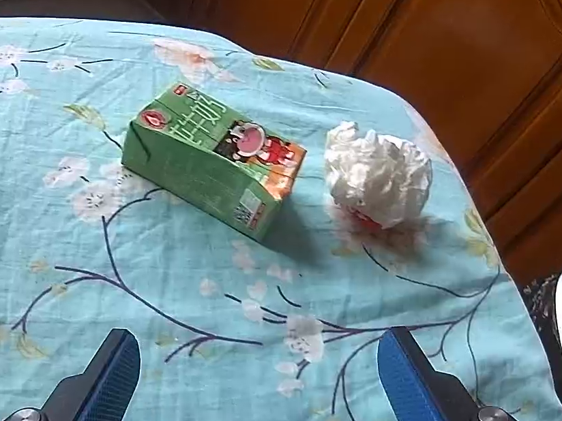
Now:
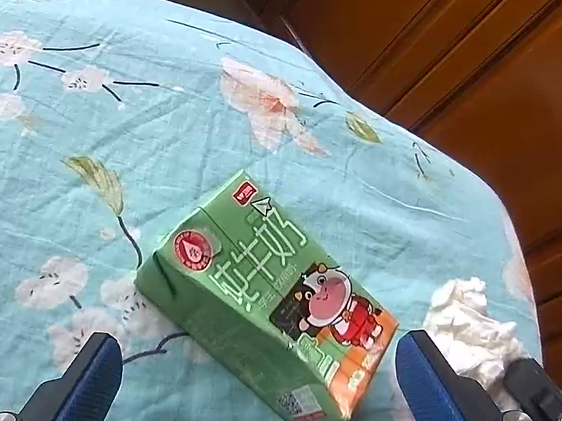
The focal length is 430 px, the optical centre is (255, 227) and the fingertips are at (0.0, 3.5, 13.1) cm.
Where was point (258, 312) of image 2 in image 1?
[203, 147]
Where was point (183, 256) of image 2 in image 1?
[148, 122]
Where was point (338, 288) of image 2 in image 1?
[256, 134]
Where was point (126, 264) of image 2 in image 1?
[114, 155]
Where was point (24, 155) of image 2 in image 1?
[33, 109]
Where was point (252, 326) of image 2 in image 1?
[202, 153]
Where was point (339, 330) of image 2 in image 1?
[262, 157]
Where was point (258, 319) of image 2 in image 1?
[201, 151]
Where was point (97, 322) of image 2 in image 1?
[100, 187]
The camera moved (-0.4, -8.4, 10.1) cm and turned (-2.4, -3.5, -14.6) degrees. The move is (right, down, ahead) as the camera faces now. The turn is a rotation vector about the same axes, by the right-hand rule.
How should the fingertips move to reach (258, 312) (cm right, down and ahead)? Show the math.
In image 1: (203, 147)
Lens distortion: small
With the camera's turn undone = (203, 147) rotated by (2.4, 3.5, 14.6) degrees = (253, 121)
Shift in y = 121 - 312 = -191 px
Pixels from centre = 121 - 227 = -106 px
Depth = (focal length * move down - pixels from centre * move ahead) / shift = (430 * (-8.4) - (-106) * 10.1) / (-191) = (-3612 - (-1070.6)) / (-191) = -2541.4 / (-191) = 13.3 cm
Right of the camera = (x - centre x) * depth / focal length = (258 - 255) * 13.3 / 430 = 0.1 cm
Down from the camera = (y - centre y) * depth / focal length = (312 - 227) * 13.3 / 430 = 2.6 cm
From the fingertips = (right, down, depth) - fingertips = (0.1, 2.6, 13.3) - (0.0, 3.5, 13.1) = (0.1, -0.9, 0.2) cm
Would closing now pinch that exact spot? yes
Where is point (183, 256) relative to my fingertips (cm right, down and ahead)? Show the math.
In image 1: (148, 122)
Lens distortion: small
With the camera's turn undone = (148, 122) rotated by (2.4, 3.5, 14.6) degrees = (206, 84)
Shift in y = 84 - 256 = -172 px
Pixels from centre = 84 - 227 = -143 px
Depth = (focal length * move down - pixels from centre * move ahead) / shift = (430 * (-8.4) - (-143) * 10.1) / (-172) = (-3612 - (-1444.3)) / (-172) = -2167.7 / (-172) = 12.6 cm
Right of the camera = (x - centre x) * depth / focal length = (183 - 255) * 12.6 / 430 = -2.1 cm
Down from the camera = (y - centre y) * depth / focal length = (256 - 227) * 12.6 / 430 = 0.8 cm
From the fingertips = (right, down, depth) - fingertips = (-2.1, 0.8, 12.6) - (0.0, 3.5, 13.1) = (-2.1, -2.7, -0.5) cm
Would closing now pinch that exact spot? no
